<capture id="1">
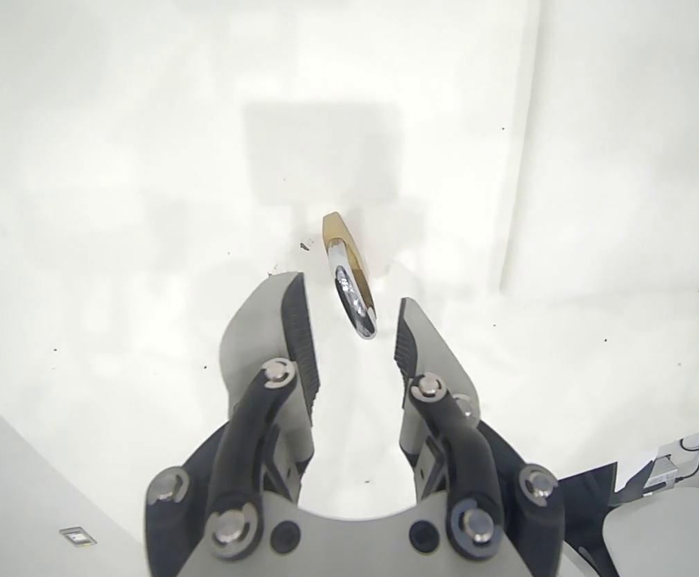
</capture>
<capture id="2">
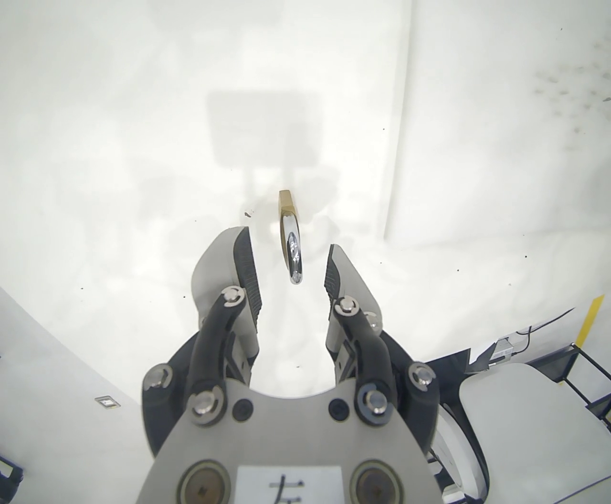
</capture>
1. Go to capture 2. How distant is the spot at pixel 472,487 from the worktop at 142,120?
It's about 60.7 centimetres.
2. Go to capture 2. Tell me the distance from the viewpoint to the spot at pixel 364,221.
Approximately 17.1 centimetres.
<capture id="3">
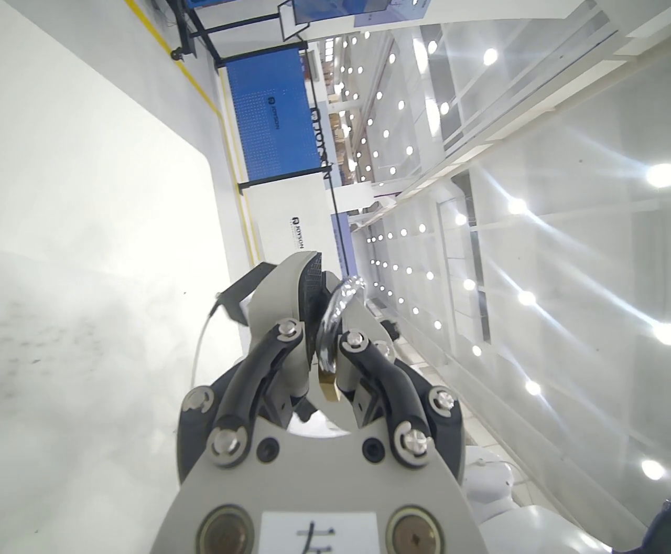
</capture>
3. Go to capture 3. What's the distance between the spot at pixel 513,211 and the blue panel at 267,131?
My estimate is 362.6 centimetres.
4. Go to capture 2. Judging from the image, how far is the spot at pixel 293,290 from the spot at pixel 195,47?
Estimated: 17.2 centimetres.
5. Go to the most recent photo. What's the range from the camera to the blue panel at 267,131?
I'd say 288.1 centimetres.
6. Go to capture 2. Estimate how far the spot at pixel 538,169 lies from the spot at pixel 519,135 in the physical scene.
My estimate is 3.7 centimetres.
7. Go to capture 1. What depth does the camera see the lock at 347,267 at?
Depth: 12.1 centimetres.
